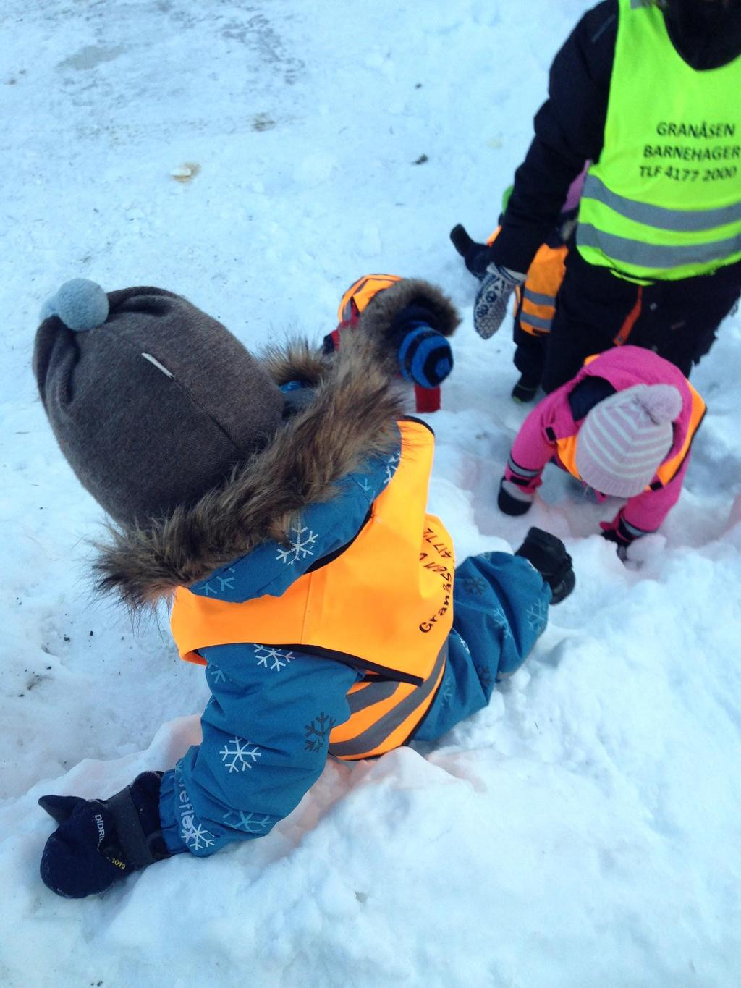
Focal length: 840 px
the black glove at (x=102, y=838)_width (centimeters) = 10
the fur-trimmed hood at (x=281, y=466) maximum length (centimeters) = 38
d(the black glove at (x=102, y=838), the fur-trimmed hood at (x=281, y=466)) (centimeters) = 44
distance from camera to the fur-trimmed hood at (x=281, y=466) (centimeters) = 71
